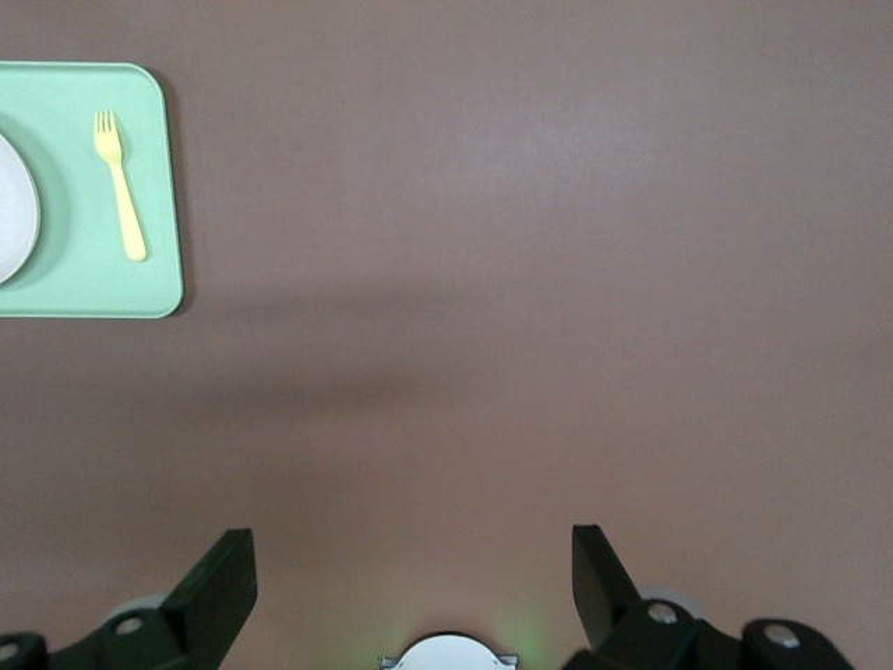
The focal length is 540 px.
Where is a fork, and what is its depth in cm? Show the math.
Position in the image: (106, 138)
Endpoints: (100, 111), (135, 259)
Size in pixels = sqrt((135 - 100)**2 + (259 - 111)**2) = 152 px
Actual size ~ 15.6 cm
Distance from the camera = focal length * actual size / size in pixels = 540 * 15.6 / 152 = 55.4 cm
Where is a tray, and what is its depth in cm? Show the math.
Position in the image: (78, 272)
Endpoints: (91, 63), (91, 316)
Size in pixels = 316 - 63 = 253 px
Actual size ~ 26.9 cm
Distance from the camera = focal length * actual size / size in pixels = 540 * 26.9 / 253 = 57.4 cm
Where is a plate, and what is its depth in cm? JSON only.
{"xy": [20, 205], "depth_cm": 58.3}
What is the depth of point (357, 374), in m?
0.632
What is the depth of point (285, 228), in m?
0.593
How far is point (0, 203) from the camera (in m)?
0.583
